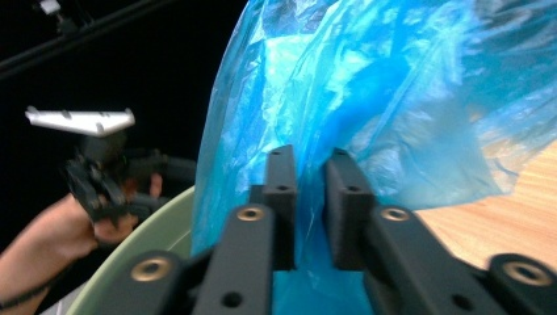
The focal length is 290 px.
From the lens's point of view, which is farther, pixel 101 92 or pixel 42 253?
pixel 101 92

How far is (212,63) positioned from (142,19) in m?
0.28

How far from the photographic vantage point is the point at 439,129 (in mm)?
115

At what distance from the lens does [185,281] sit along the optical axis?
0.06m

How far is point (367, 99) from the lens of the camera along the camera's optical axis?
11.1 cm

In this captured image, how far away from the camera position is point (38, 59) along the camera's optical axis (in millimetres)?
846

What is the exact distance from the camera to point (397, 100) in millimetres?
114

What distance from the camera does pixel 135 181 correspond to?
13.72 inches

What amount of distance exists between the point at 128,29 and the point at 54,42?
213mm

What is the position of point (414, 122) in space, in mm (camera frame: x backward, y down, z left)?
(-115, -14, -56)

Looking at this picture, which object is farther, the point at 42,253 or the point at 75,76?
the point at 75,76

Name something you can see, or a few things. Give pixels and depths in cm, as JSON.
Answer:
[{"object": "bag", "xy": [394, 99], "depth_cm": 11.4}]

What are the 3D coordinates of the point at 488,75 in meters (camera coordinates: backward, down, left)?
(-0.113, -0.033, -0.084)

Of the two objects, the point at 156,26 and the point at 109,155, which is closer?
the point at 109,155

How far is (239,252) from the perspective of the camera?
0.06 metres

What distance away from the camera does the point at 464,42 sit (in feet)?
0.36

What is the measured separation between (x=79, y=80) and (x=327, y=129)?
3.491 feet

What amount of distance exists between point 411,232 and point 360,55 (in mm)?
76
